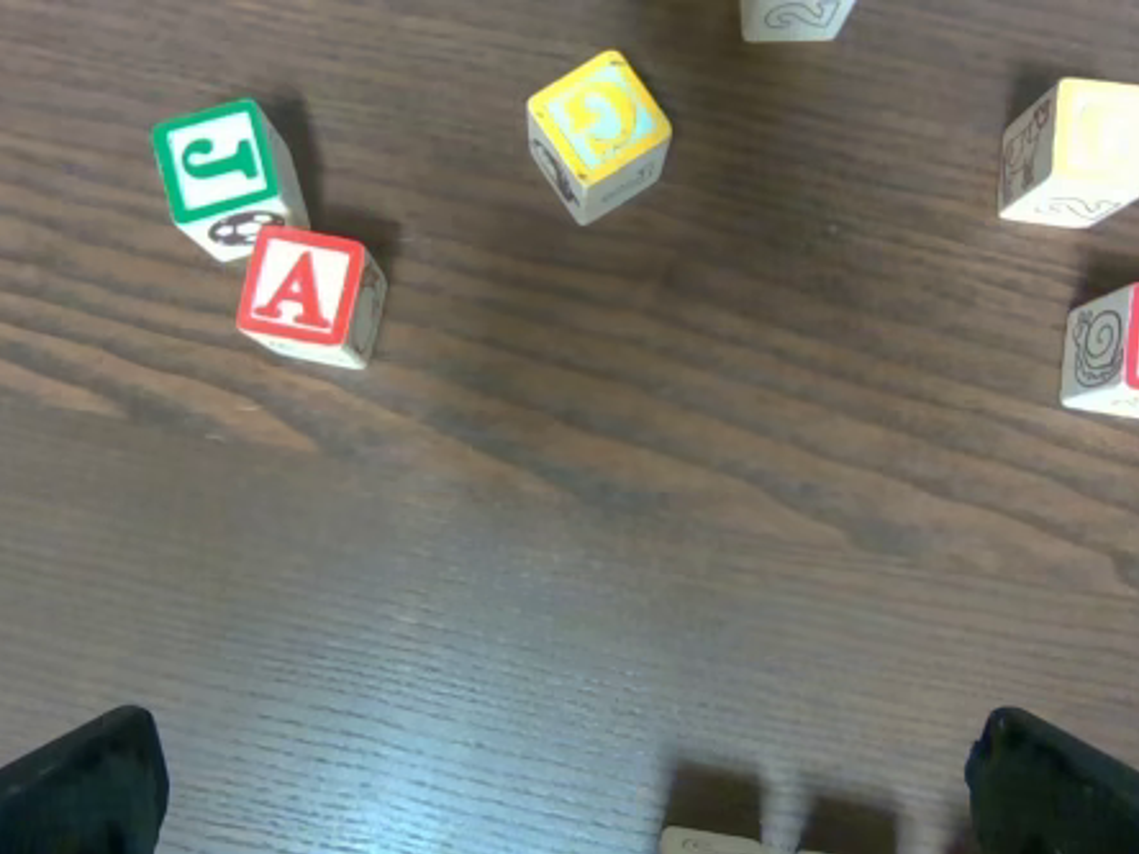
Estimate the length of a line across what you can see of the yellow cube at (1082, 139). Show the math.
Actual span ≈ 4.1 cm
Edges: (1077, 225), (1087, 79)
Apparent span = sqrt((1087 - 1077)^2 + (225 - 79)^2) = 146 px
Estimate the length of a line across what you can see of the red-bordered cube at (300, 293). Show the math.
Actual span ≈ 3.6 cm
Edges: (247, 283), (380, 310)
Apparent span = sqrt((380 - 247)^2 + (310 - 283)^2) = 136 px
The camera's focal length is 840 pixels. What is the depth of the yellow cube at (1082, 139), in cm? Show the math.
Distance = focal length * actual span / apparent span = 840 * 4.1 / 146 = 23.6 cm
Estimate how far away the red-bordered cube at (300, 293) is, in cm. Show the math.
Distance = focal length * actual span / apparent span = 840 * 3.6 / 136 = 22.2 cm
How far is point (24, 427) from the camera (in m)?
0.252
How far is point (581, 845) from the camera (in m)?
0.242
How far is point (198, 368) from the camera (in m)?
0.253
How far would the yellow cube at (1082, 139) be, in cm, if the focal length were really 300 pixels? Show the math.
Distance = focal length * actual span / apparent span = 300 * 4.1 / 146 = 8.4 cm
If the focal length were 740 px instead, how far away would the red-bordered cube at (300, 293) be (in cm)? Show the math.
Distance = focal length * actual span / apparent span = 740 * 3.6 / 136 = 19.6 cm
